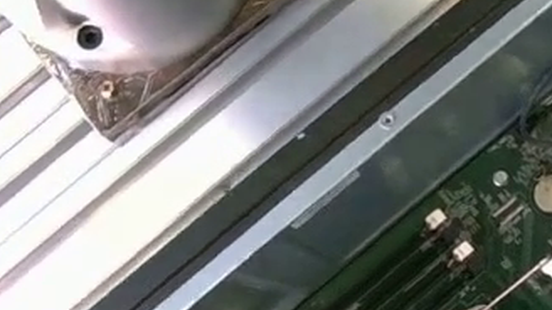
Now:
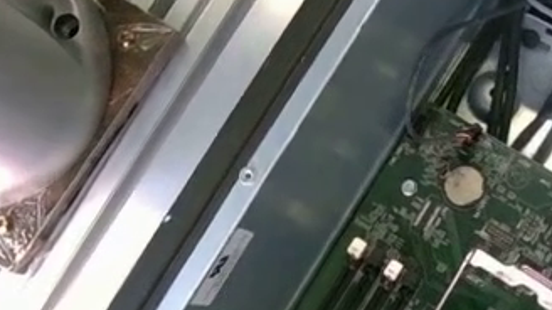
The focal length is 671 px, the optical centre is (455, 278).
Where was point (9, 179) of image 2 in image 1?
[130, 49]
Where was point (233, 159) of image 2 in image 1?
[379, 100]
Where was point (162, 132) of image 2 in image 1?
[283, 50]
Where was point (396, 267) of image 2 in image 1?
[467, 249]
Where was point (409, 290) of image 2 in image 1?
[471, 275]
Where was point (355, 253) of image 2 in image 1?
[432, 224]
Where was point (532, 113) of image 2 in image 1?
out of view
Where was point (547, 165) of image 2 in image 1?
out of view
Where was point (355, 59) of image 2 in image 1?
[516, 44]
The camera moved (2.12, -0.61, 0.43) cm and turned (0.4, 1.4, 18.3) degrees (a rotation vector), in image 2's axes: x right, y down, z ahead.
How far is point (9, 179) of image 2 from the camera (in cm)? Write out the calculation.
Same point in image 1: (130, 49)
Lens distortion: too large to triangulate
Estimated depth ≈ 33.7 cm
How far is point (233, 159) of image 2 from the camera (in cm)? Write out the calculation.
Same point in image 1: (379, 100)
Lens distortion: small
Corrected for the turn = (379, 100) rotated by (-0.4, -1.4, -18.3) degrees = (311, 140)
Shift in x = 311 - 233 = 78 px
Pixels from centre = 311 - 455 = -144 px
Depth = (focal length · move right - pixels from centre · move ahead) / shift = (671 · 2.12 - (-144) · 0.43) / 78 = (1422.52 - (-61.92)) / 78 = 1484.44 / 78 = 19.0 cm
